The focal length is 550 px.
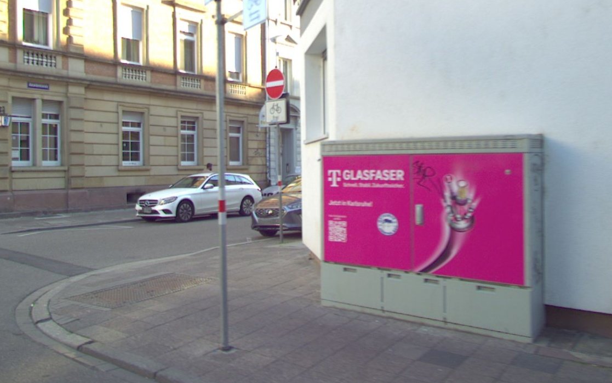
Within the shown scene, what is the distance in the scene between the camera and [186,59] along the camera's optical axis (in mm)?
22480

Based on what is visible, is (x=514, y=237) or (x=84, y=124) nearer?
(x=514, y=237)

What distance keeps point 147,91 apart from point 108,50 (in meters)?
2.07

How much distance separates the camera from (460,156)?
4.84 metres

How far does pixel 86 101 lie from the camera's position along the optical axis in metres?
18.3

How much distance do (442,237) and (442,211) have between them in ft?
0.73

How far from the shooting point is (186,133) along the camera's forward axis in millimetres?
22376

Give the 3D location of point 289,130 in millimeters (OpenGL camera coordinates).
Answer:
(-884, 3048, -28017)

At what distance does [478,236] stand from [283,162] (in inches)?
929

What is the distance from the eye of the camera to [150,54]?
2055cm

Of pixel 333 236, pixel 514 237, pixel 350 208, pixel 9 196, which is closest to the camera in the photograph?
pixel 514 237

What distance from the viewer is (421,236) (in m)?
5.02

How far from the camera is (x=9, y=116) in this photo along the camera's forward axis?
16.1 m

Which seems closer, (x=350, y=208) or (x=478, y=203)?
(x=478, y=203)

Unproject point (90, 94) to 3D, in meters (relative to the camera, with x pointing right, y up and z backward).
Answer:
(-7.54, 3.30, -18.41)

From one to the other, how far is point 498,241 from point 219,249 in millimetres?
6578

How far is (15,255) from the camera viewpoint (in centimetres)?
963

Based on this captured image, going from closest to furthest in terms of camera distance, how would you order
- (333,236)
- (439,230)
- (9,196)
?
(439,230) < (333,236) < (9,196)

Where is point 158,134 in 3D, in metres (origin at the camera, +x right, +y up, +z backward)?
(-5.77, 2.16, -20.90)

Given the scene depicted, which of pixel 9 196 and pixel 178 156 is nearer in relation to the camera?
pixel 9 196

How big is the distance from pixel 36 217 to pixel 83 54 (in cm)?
563

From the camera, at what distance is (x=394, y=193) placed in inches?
204

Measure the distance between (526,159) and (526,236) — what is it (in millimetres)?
592
